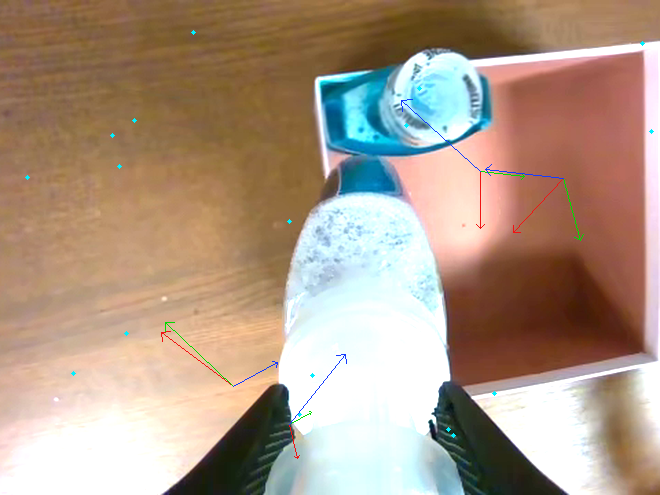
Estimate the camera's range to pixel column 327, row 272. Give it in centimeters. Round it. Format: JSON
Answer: {"answer_cm": 12}
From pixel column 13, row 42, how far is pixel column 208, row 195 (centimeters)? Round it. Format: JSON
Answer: {"answer_cm": 16}
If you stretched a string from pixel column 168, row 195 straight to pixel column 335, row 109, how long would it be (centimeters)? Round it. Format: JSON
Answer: {"answer_cm": 18}
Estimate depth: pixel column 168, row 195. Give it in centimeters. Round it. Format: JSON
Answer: {"answer_cm": 33}
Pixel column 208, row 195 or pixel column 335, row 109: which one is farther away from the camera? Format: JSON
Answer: {"answer": "pixel column 208, row 195"}
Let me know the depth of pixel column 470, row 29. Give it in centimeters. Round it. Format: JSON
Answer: {"answer_cm": 31}
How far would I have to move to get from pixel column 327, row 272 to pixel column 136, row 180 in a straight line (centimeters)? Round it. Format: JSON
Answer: {"answer_cm": 25}
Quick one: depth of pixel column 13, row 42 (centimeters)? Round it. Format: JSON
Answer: {"answer_cm": 31}
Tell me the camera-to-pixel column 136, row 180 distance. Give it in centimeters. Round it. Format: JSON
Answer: {"answer_cm": 32}
